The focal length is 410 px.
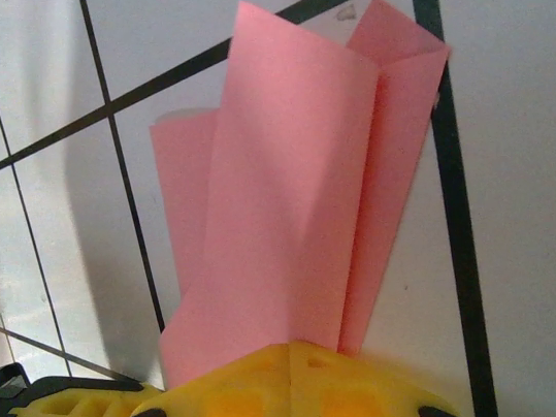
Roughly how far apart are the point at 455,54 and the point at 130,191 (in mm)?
102

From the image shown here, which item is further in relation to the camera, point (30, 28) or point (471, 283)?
point (30, 28)

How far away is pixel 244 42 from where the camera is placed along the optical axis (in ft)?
0.283

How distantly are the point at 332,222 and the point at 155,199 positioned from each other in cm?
6.3

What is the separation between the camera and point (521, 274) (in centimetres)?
6.2

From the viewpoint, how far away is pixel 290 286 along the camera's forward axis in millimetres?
90

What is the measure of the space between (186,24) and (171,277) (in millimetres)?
72

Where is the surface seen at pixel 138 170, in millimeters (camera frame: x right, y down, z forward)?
(-43, -11, 125)

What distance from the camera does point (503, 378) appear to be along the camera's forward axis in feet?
0.220

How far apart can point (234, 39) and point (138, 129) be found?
4.7cm

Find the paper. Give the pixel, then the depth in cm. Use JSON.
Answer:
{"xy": [290, 201], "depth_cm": 8.6}

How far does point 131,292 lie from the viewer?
0.144 meters

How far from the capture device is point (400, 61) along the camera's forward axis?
0.067 meters

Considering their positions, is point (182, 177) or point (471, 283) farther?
point (182, 177)

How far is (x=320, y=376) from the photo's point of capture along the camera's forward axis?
7.3cm

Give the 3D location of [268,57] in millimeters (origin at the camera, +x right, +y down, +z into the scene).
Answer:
(-2, -31, 83)

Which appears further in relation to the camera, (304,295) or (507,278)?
(304,295)

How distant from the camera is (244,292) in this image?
0.102m
